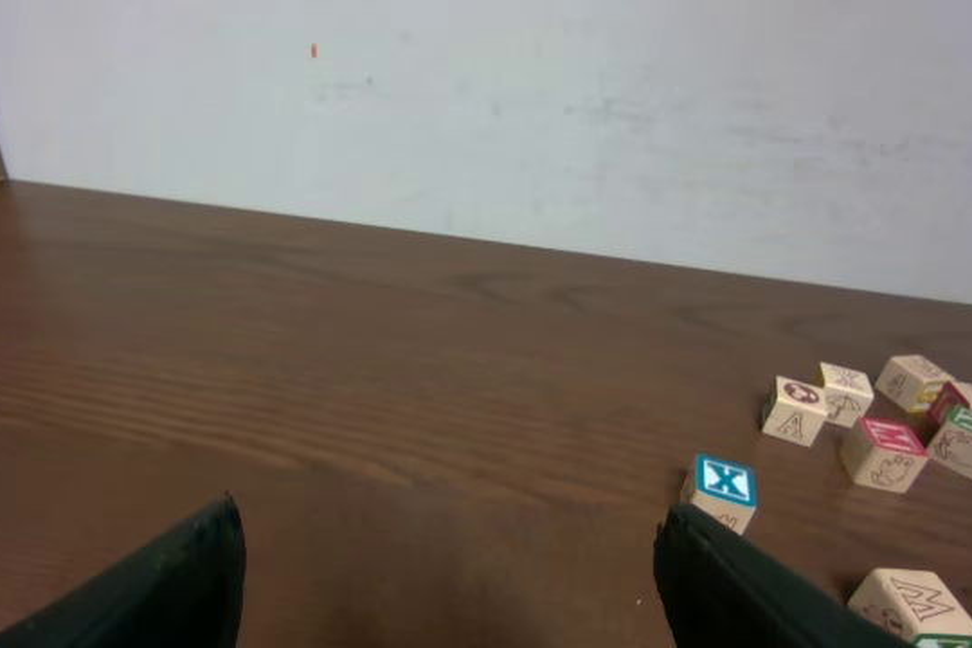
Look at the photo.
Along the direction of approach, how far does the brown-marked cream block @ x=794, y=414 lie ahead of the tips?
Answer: 237 mm
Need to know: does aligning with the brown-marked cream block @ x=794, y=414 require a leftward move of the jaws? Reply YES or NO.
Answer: NO
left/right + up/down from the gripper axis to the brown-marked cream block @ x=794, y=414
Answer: right: 218 mm / down: 142 mm
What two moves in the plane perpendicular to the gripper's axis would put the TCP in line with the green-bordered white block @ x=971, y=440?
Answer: right: 324 mm / down: 152 mm
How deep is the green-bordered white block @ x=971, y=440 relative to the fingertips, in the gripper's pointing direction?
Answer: 223 mm
